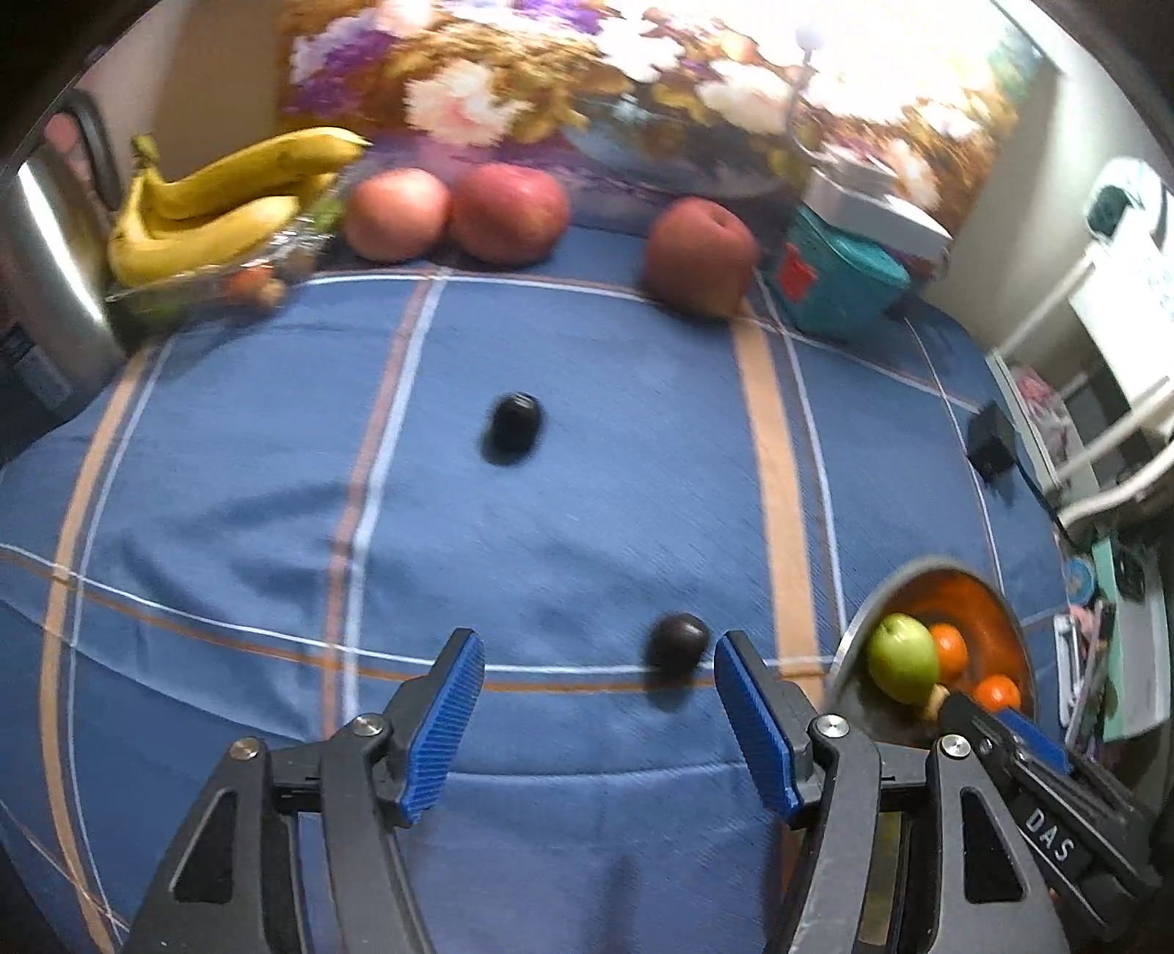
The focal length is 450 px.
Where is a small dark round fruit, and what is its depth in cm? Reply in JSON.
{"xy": [679, 641], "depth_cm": 16.7}
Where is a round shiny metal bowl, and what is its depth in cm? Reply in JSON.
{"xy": [931, 588], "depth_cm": 20.3}
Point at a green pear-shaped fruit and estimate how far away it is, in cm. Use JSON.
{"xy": [902, 654], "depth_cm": 17.2}
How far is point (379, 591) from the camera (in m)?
0.17
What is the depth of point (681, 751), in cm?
16.8
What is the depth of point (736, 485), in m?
0.22
